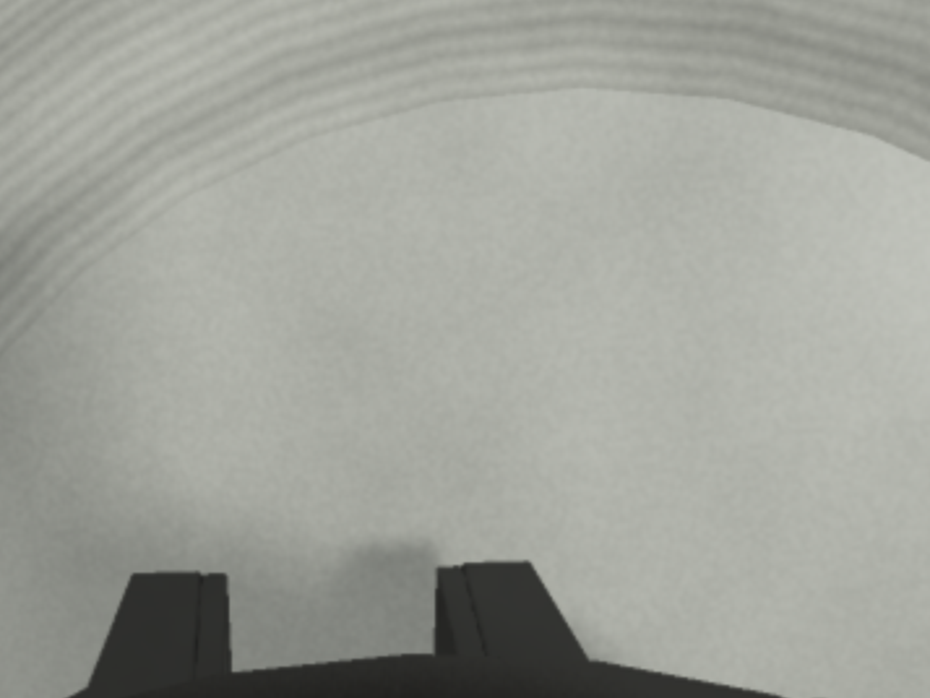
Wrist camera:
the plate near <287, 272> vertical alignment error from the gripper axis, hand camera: 2.1cm up
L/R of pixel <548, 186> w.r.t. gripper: right
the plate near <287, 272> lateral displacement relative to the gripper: 0.3cm to the left
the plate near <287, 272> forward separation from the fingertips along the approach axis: 3.1cm
